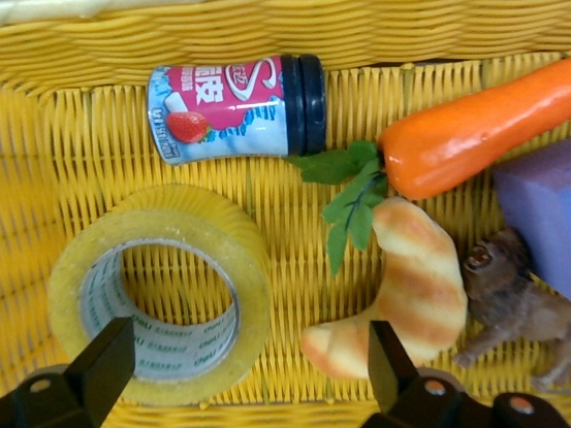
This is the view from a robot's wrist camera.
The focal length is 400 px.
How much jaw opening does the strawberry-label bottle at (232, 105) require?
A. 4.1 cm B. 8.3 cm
A
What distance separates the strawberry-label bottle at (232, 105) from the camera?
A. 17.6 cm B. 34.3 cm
A
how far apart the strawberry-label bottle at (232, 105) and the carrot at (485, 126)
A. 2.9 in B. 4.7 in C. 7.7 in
B
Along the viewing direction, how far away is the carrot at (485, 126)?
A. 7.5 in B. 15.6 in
A
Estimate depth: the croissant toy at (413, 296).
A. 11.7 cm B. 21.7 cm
B
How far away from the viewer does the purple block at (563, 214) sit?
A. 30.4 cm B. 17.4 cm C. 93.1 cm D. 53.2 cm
B
